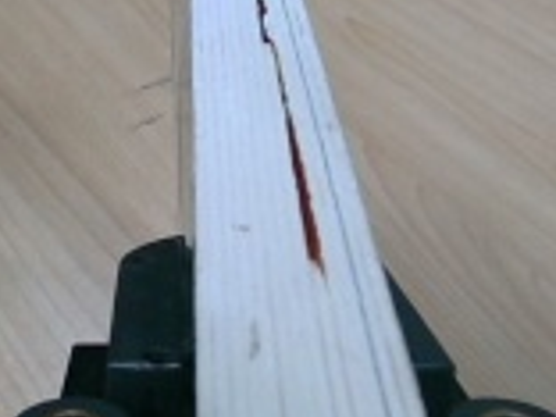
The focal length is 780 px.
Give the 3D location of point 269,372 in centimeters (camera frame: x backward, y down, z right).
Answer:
(-7.2, 1.5, -0.1)

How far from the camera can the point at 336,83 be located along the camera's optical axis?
1.128ft

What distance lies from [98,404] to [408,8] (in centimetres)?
34.3

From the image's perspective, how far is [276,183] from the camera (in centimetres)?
9.7

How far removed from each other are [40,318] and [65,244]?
0.034m

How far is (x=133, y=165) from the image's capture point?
0.302 m

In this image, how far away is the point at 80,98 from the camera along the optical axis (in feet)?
1.082

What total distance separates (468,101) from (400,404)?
283 mm

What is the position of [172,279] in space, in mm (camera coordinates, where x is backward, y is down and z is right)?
(-95, 9, -13)

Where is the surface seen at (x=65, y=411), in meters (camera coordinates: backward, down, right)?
(-0.072, 0.020, -0.020)

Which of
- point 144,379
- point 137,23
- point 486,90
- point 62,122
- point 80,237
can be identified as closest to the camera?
point 144,379

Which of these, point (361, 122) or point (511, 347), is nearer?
point (511, 347)

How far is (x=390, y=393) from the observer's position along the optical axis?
2.83 inches

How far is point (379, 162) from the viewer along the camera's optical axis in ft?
1.020

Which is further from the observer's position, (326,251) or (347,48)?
(347,48)

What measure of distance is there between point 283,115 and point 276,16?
4.1cm

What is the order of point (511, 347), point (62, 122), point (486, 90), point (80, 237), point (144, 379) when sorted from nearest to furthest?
1. point (144, 379)
2. point (511, 347)
3. point (80, 237)
4. point (62, 122)
5. point (486, 90)

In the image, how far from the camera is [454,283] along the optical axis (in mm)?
271

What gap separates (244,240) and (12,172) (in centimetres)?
23.1

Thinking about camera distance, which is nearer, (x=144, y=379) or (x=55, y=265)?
(x=144, y=379)

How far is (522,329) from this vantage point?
259 millimetres

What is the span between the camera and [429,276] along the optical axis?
0.272 metres

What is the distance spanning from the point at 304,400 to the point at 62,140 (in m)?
0.260
